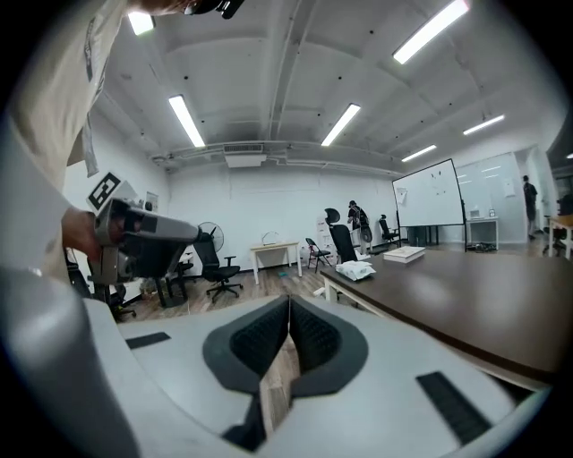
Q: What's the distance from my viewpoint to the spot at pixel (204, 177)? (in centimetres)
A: 321.6
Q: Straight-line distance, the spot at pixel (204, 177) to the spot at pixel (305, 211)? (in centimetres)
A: 300.7
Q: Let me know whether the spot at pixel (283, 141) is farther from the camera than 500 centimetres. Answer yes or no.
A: No.
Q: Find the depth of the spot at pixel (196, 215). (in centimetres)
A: 313.3
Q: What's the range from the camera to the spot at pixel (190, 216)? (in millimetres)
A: 3090
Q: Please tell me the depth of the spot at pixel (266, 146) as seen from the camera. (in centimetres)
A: 311.4
